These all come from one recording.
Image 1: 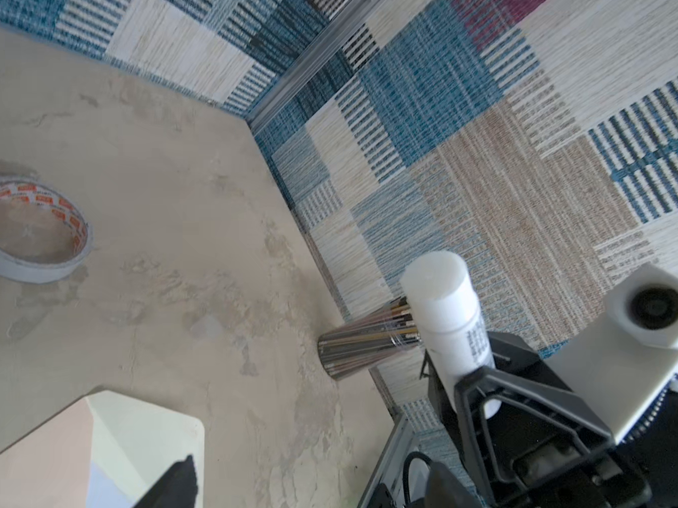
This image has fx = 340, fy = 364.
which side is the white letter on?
Left.
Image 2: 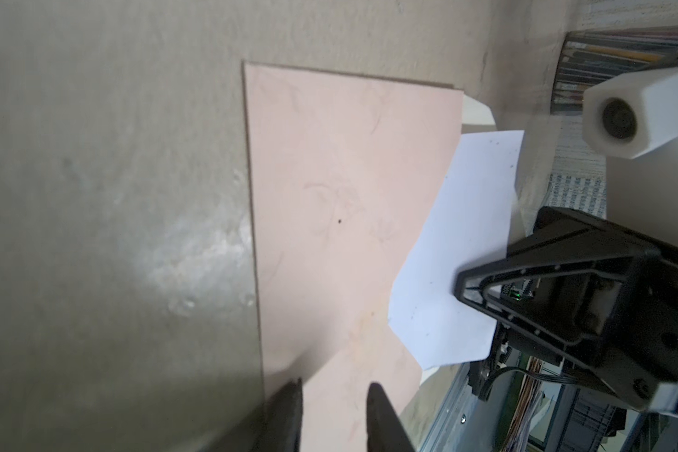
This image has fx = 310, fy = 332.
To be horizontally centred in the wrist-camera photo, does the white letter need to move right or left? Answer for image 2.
Left.
